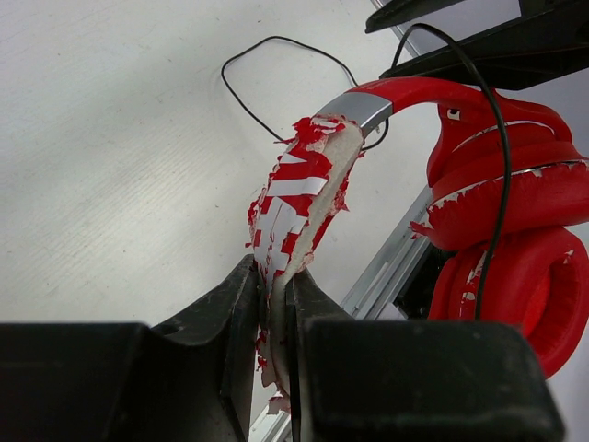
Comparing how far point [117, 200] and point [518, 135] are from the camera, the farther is point [117, 200].
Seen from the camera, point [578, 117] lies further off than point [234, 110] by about 14.9 centimeters.
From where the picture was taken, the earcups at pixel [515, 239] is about 17.2 centimeters away.
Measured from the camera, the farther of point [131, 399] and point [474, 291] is point [474, 291].
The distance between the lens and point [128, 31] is 35.1 centimeters.
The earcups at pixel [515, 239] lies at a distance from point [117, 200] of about 30.1 centimeters.
